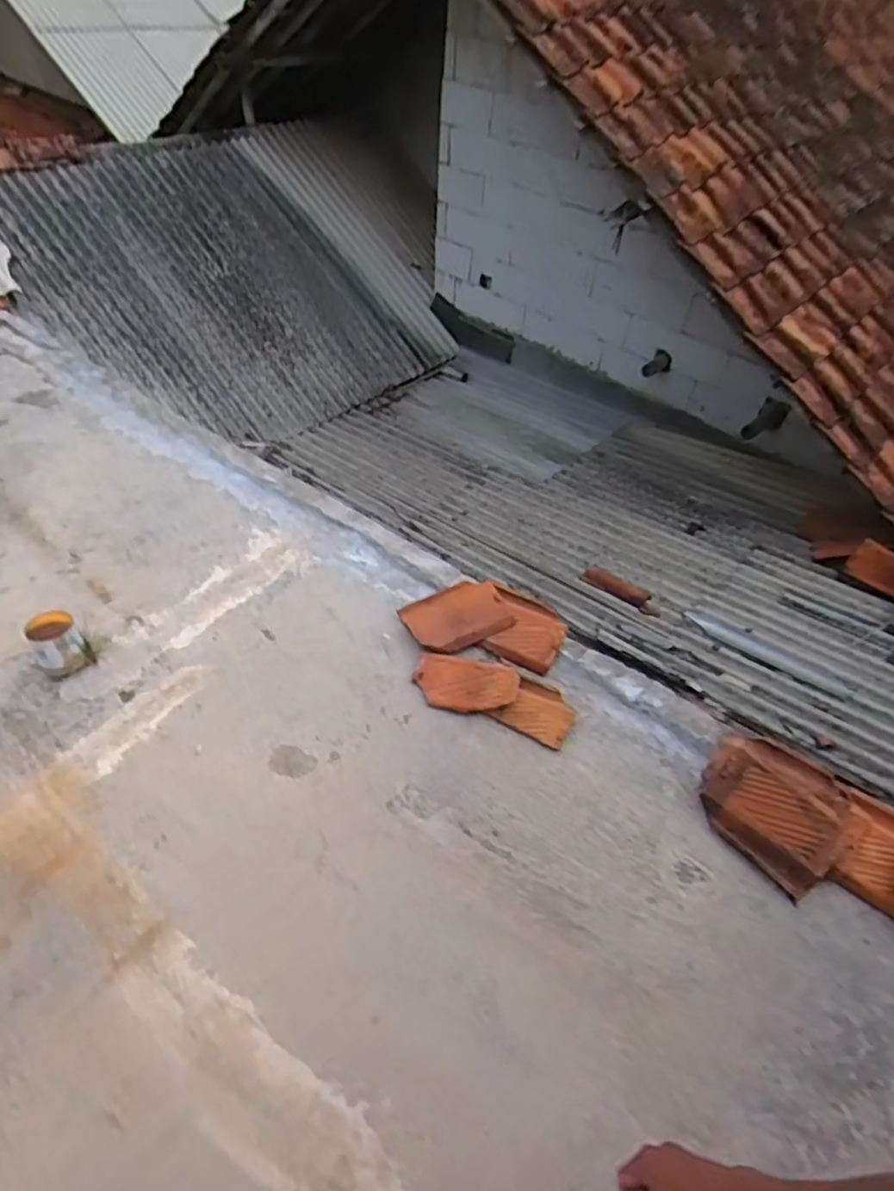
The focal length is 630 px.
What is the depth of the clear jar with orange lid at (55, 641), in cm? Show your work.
Edge pixels: (42, 613), (72, 675)
True size ≈ 18.1 cm
Apparent size = √((72 - 42)² + (675 - 613)²) = 69 px
Distance = focal length · true size / apparent size = 630 · 18.1 / 69 = 165.3 cm
